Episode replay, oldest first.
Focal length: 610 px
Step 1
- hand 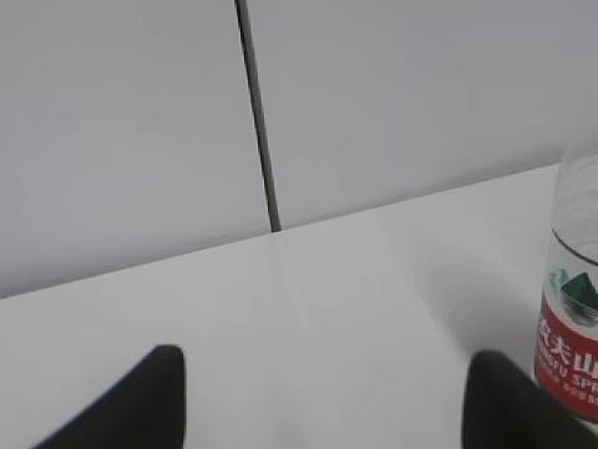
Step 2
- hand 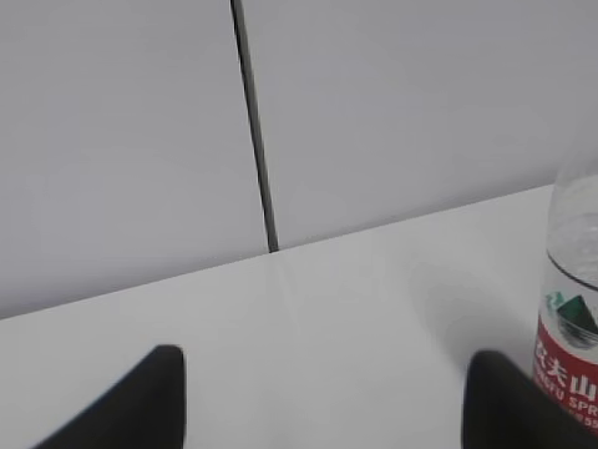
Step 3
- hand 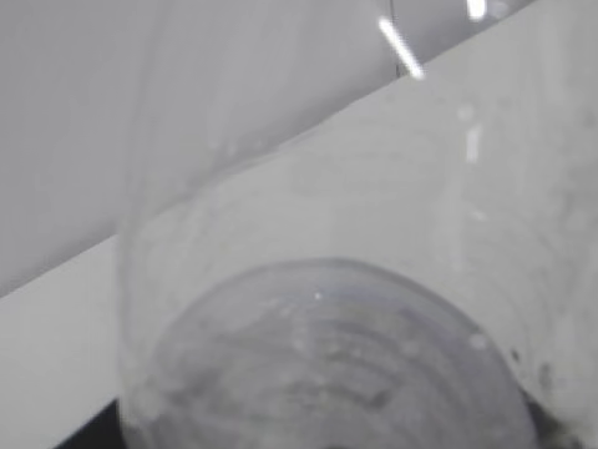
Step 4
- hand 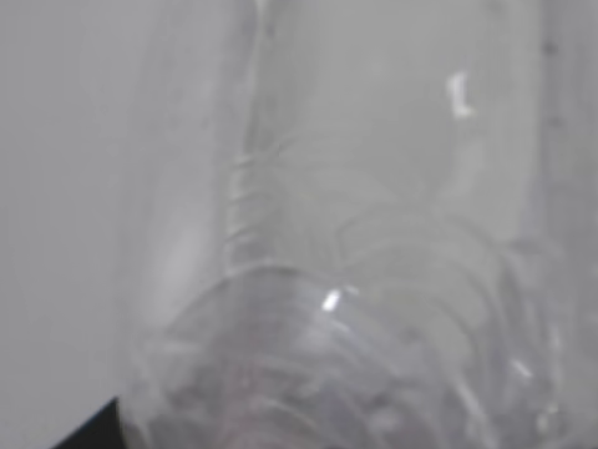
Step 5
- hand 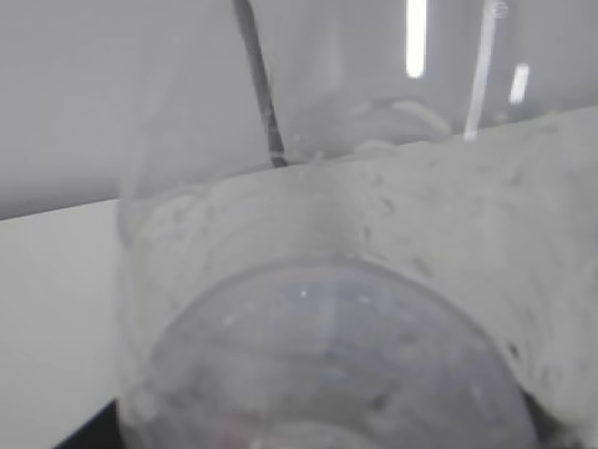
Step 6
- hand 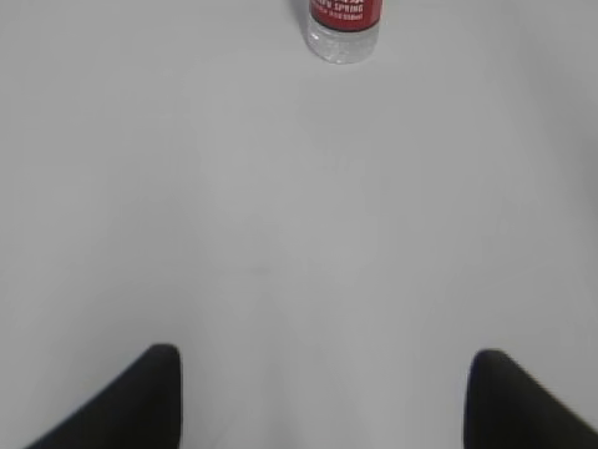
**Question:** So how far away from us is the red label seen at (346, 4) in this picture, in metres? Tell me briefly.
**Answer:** 0.482 m from the camera.

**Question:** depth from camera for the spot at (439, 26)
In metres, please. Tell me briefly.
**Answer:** Approximately 0.565 m.

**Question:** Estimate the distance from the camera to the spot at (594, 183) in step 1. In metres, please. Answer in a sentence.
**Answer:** The depth is 0.241 m.

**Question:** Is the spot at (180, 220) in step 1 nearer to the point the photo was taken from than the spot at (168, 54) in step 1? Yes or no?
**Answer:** no

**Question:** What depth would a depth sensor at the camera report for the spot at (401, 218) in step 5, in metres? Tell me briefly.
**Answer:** About 0.322 m from the camera.

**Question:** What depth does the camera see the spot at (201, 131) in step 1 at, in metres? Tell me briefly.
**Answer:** Estimated at 0.475 m.

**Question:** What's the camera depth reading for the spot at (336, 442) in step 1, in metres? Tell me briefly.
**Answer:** Looks like 0.330 m.

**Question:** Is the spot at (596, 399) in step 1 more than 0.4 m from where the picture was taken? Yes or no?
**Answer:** no

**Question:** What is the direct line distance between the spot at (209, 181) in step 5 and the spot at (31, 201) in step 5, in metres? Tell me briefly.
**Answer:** roughly 0.115 m

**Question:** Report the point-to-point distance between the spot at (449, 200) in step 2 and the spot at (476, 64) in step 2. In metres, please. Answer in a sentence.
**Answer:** It's about 0.126 m.

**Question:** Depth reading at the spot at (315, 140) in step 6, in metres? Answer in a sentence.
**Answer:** I'd estimate 0.471 m.

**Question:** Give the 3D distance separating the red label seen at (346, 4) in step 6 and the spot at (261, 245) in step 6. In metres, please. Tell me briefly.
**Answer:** 0.211 m or so.

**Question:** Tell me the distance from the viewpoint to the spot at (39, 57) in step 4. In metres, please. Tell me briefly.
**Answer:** Close to 0.348 m.

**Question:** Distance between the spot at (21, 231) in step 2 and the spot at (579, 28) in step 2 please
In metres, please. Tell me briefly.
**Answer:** Around 0.486 m.

